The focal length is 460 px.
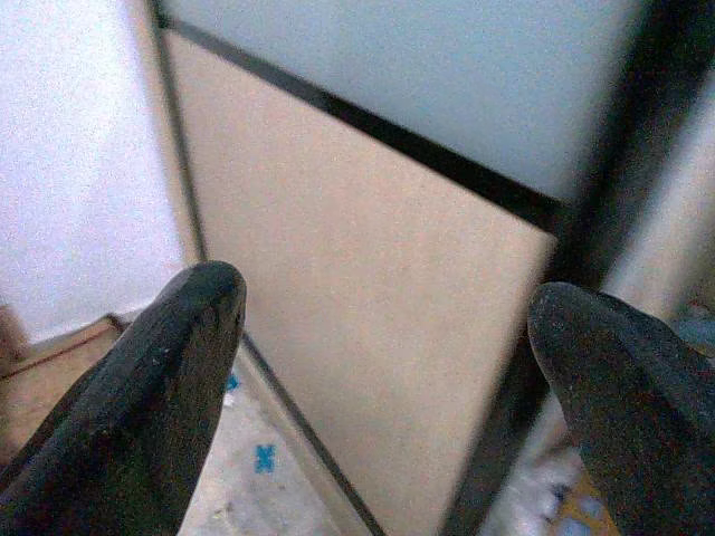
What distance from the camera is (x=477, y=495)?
1.364 ft

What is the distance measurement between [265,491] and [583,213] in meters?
0.801

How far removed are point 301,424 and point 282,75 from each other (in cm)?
62.3

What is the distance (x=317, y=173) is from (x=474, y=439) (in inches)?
11.32

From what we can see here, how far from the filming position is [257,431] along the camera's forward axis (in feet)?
3.038

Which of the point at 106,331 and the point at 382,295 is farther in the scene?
the point at 106,331

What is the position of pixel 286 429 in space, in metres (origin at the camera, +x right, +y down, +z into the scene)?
(-0.139, 0.309, 0.879)

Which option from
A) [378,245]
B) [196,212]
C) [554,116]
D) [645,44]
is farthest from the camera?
[196,212]

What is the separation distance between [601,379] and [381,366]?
423mm

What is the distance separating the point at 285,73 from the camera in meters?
0.454

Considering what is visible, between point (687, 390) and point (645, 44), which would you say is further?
point (645, 44)

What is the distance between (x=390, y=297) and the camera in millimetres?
424

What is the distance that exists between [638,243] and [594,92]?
8.0 centimetres

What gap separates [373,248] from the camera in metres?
0.419

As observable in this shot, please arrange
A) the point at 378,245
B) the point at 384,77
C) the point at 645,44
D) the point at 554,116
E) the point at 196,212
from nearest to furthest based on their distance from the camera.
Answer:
1. the point at 645,44
2. the point at 554,116
3. the point at 384,77
4. the point at 378,245
5. the point at 196,212

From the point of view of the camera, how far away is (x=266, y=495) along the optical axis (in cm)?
83.6

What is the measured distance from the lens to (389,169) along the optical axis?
360 mm

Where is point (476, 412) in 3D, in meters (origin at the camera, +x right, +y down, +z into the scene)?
(0.097, 0.117, 0.372)

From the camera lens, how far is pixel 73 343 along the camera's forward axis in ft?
3.194

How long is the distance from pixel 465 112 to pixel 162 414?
0.272 m

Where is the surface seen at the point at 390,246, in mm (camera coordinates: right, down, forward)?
(28, -20, 395)

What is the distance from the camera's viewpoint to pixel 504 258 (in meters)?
0.291

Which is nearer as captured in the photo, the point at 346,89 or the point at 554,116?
the point at 554,116
